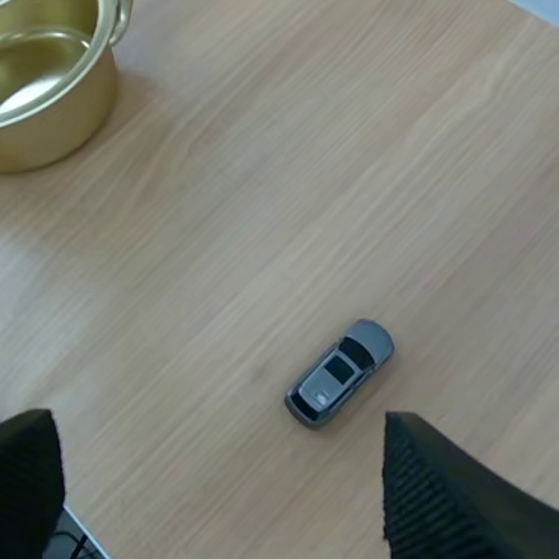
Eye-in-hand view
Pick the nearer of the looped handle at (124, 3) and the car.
car
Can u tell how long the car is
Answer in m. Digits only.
0.066
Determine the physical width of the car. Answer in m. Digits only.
0.024
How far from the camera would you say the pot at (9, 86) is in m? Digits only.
0.419
